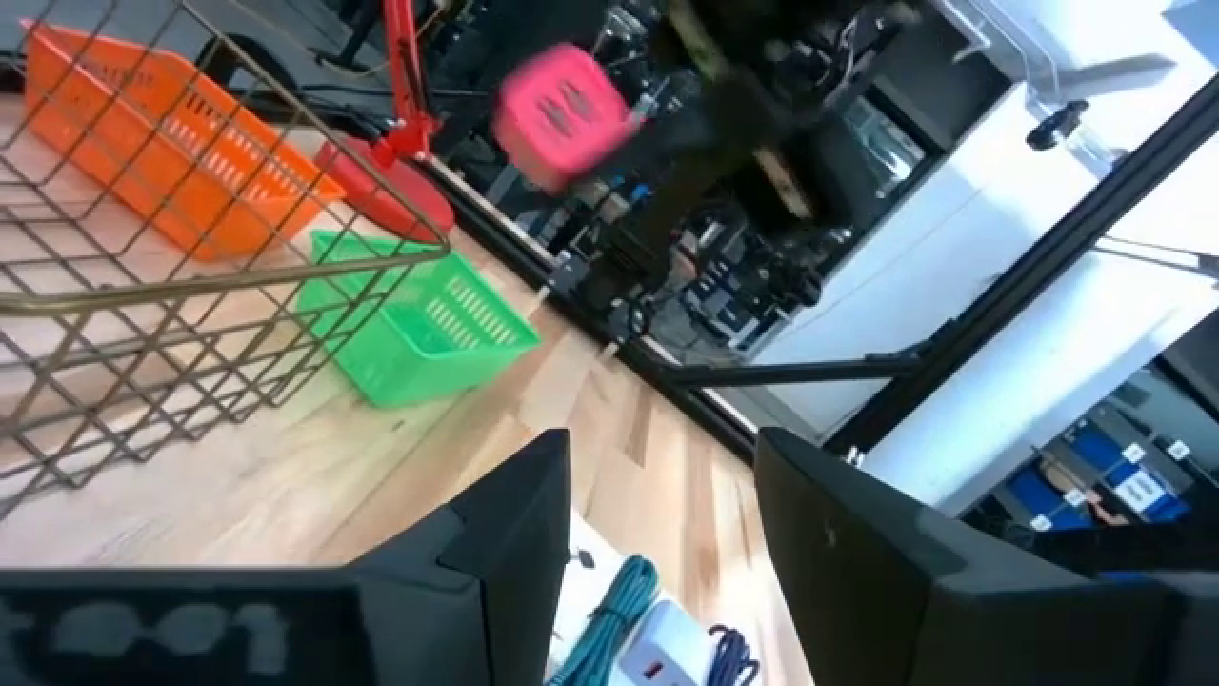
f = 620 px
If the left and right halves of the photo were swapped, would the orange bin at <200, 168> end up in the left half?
no

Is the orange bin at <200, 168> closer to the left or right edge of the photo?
left

